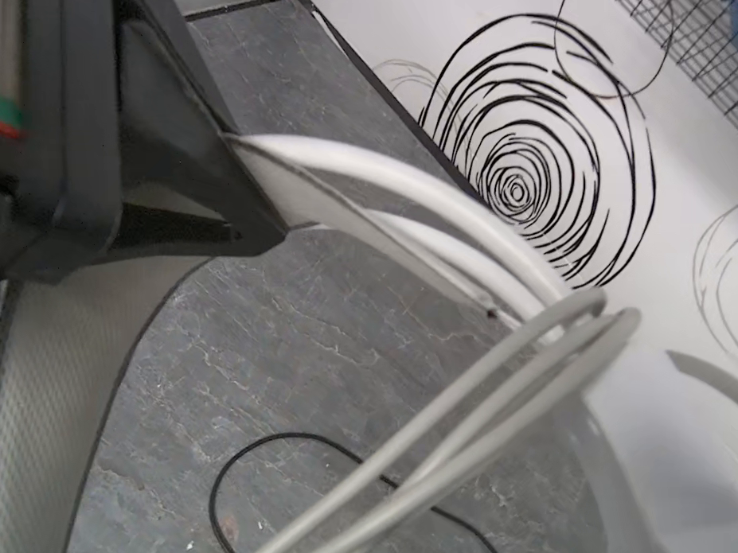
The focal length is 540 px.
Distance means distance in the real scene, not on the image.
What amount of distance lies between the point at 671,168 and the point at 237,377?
45.9 cm

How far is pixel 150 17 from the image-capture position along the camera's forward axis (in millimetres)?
115

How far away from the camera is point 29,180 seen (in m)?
0.074

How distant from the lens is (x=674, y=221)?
55.0 centimetres

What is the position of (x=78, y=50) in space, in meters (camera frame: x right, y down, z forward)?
(-0.045, -0.032, 0.090)

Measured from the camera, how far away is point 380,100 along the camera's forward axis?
0.709 metres

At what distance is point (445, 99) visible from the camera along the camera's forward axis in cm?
70.7

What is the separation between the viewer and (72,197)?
7.8 centimetres

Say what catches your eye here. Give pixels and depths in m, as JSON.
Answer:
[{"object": "white headband", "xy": [443, 193], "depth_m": 0.127}]

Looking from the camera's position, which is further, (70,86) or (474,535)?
(474,535)

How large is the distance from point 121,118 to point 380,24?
0.702 meters

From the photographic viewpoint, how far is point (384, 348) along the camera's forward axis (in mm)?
521

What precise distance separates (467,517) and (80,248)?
447 mm

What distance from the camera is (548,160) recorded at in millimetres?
632

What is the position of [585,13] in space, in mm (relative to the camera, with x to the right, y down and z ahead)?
(213, -237, 551)

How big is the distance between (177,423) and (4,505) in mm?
310

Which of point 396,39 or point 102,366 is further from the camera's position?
point 396,39
